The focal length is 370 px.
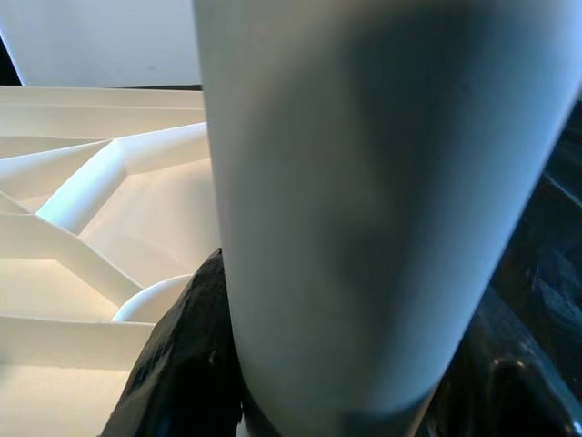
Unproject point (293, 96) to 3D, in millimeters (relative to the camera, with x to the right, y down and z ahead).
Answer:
(0, -16, 50)

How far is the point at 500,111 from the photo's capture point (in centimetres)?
4.9

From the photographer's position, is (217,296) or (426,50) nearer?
(426,50)

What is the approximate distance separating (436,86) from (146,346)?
6.1 cm

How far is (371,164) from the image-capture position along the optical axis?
0.164 feet

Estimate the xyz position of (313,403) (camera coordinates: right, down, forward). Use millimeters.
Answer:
(4, 30, 58)

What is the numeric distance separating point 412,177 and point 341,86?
16 mm

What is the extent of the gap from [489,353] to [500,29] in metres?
0.046

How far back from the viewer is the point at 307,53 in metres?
0.047

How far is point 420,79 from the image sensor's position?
0.045 meters

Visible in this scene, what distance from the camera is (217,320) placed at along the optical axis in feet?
0.205

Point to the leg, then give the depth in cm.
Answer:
(345, 181), 5.2 cm

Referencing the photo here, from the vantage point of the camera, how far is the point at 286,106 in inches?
1.98

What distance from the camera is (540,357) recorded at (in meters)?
0.059

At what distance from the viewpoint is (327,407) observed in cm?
5.8

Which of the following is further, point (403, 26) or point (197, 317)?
point (197, 317)

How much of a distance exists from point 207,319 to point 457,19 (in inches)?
2.21
